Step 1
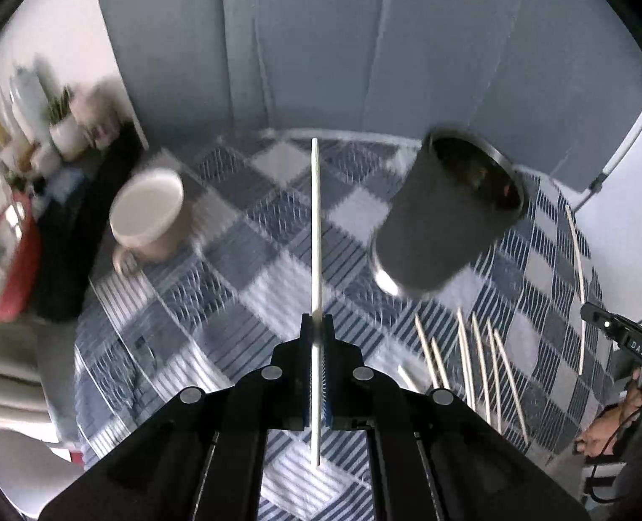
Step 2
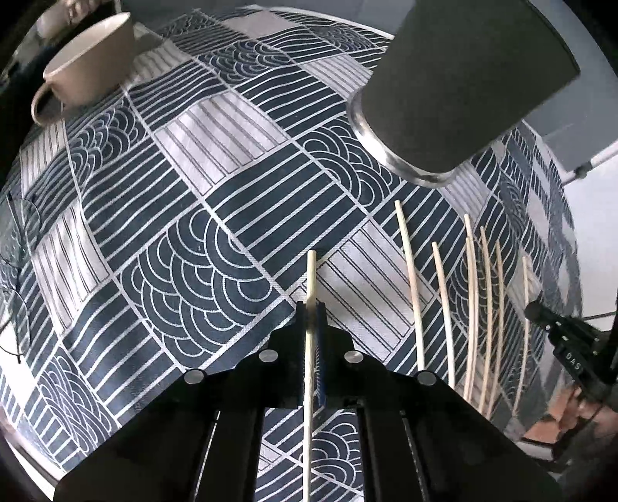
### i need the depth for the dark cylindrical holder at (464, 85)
8.4 cm, roughly.

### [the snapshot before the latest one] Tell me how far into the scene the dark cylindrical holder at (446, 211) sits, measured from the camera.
17.4 cm from the camera.

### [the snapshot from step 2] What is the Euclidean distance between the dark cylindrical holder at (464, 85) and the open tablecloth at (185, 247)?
Around 18.1 cm.

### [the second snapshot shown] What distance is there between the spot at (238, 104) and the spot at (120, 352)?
Just about 19.0 cm.

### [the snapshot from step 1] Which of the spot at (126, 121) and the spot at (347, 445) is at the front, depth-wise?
Going with the spot at (347, 445).

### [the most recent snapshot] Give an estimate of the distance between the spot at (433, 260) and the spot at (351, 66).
Just about 21.0 cm.

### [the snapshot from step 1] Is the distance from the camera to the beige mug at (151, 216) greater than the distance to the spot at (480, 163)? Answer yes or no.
yes

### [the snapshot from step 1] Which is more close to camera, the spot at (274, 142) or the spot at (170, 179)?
That's the spot at (170, 179).

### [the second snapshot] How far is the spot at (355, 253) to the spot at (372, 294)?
I get 2.7 cm.

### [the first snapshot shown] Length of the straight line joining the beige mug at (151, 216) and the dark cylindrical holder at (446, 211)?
Best guess: 29.1 cm.

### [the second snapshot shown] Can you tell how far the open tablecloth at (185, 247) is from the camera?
Around 12.3 cm.

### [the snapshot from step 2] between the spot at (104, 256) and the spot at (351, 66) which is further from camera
That's the spot at (351, 66).

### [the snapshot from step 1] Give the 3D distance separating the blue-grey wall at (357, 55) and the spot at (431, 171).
That's roughly 24.0 cm.

